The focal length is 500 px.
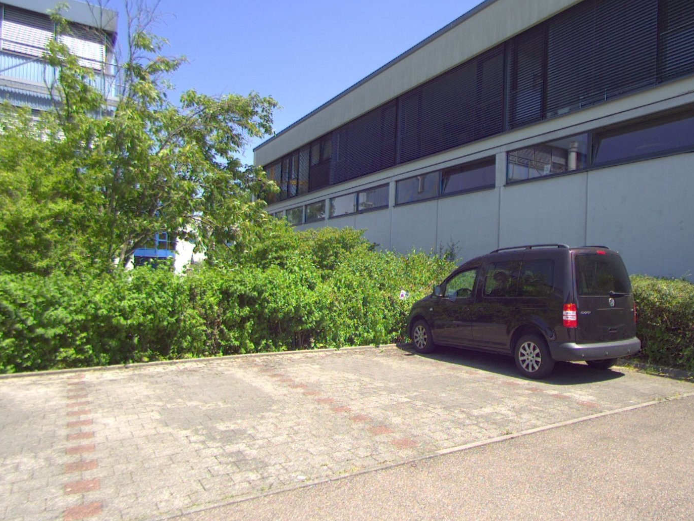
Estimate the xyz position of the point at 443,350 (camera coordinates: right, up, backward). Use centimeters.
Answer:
(181, -161, -913)

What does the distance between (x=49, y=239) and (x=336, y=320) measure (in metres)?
4.91

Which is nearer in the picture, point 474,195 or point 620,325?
point 620,325

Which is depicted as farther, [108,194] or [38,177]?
[108,194]

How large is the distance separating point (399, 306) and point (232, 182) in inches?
190

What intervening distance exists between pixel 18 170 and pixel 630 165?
38.2ft

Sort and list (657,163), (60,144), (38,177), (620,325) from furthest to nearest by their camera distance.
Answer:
(657,163) → (60,144) → (38,177) → (620,325)

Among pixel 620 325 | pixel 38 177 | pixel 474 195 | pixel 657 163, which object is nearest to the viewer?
pixel 620 325

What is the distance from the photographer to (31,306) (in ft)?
23.8

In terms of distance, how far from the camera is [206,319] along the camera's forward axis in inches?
355

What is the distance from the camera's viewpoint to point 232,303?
859cm

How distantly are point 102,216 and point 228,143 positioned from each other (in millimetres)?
5218

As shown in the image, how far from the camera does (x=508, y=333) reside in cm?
731

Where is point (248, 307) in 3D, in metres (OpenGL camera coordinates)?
(-1.67, -0.78, -8.74)

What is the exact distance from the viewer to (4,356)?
741cm

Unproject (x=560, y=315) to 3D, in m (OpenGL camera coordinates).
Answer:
(2.88, -0.71, -6.47)

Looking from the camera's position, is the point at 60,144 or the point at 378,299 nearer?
the point at 60,144

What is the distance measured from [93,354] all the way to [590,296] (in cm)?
727

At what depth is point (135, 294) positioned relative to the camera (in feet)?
25.7

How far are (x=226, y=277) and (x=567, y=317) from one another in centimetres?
554

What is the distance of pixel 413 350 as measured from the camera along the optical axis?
9.07 m

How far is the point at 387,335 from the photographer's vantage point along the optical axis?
32.4 feet

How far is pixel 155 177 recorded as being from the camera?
35.1 ft
